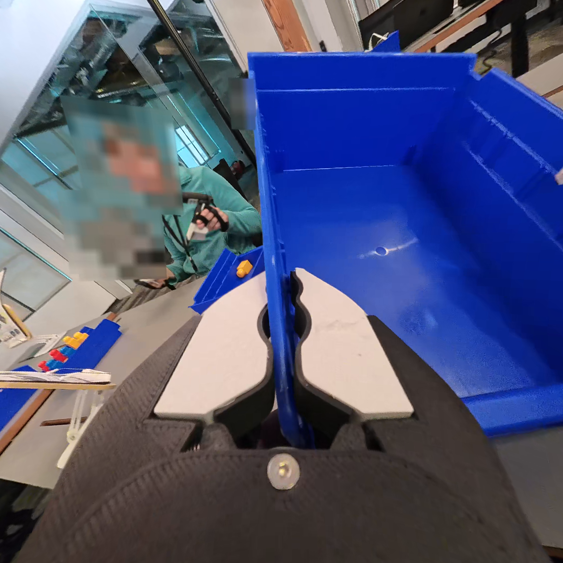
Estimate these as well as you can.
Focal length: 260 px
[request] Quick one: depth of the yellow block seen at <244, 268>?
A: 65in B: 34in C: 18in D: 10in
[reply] B
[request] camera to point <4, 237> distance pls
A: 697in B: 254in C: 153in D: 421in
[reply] C
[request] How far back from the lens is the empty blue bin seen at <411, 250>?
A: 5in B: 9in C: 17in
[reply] B
